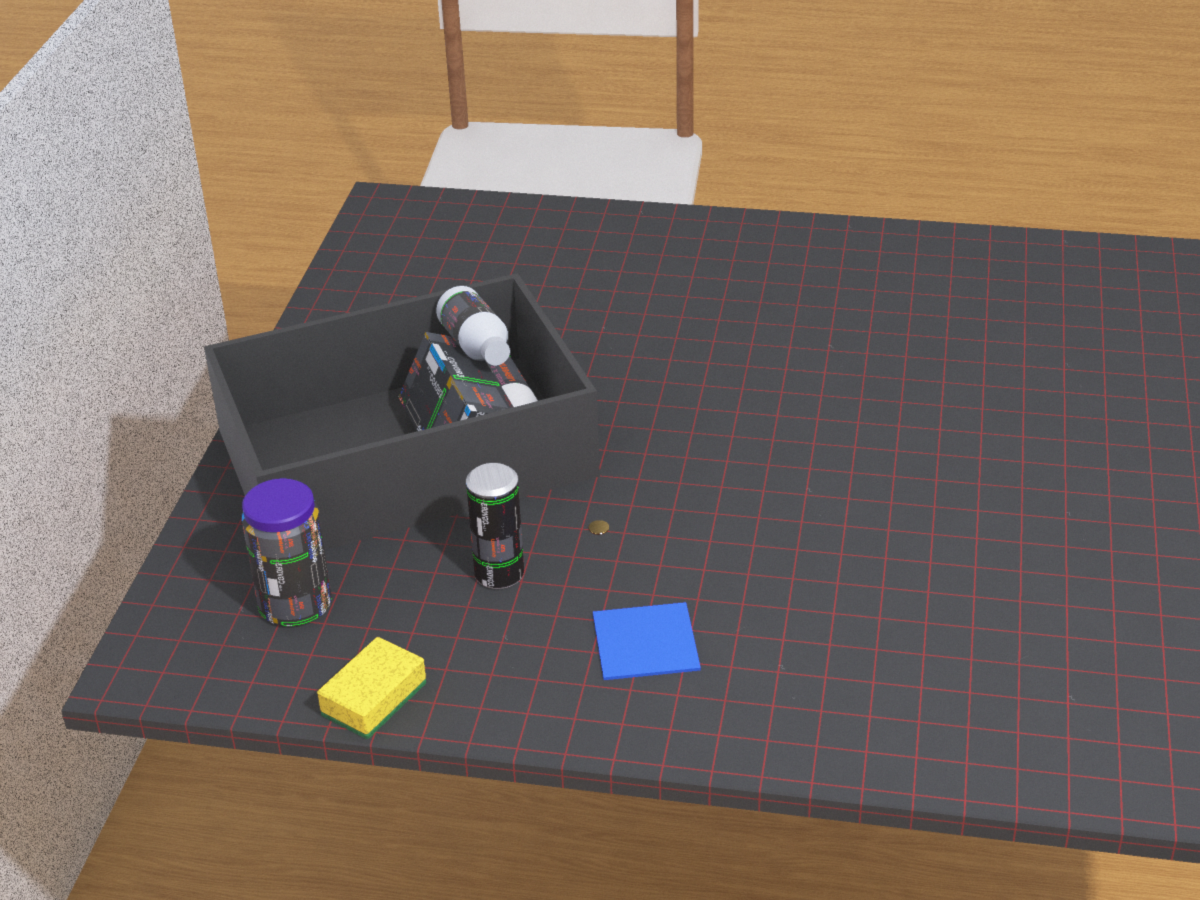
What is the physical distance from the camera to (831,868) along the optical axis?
2544 mm

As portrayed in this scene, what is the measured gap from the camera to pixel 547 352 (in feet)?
7.291

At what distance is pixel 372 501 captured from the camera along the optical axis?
207.3 centimetres

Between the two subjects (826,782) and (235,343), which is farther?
(235,343)

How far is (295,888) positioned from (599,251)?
93.5 cm

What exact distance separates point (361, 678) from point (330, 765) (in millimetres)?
878

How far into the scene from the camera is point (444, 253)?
8.396ft

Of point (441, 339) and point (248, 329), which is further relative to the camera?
point (248, 329)

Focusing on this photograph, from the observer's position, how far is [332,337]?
223.8cm

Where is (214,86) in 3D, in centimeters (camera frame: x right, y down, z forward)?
(-87.9, -82.9, 437.9)

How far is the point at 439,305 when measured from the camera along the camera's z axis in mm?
2244

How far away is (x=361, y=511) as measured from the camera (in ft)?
6.808

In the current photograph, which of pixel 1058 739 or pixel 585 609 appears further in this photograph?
pixel 585 609

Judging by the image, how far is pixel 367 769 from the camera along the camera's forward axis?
2708mm

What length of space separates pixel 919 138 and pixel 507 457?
2238 millimetres

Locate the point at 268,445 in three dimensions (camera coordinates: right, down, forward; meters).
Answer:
(-0.385, -0.005, 2.232)

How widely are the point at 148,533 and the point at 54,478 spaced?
1.071ft
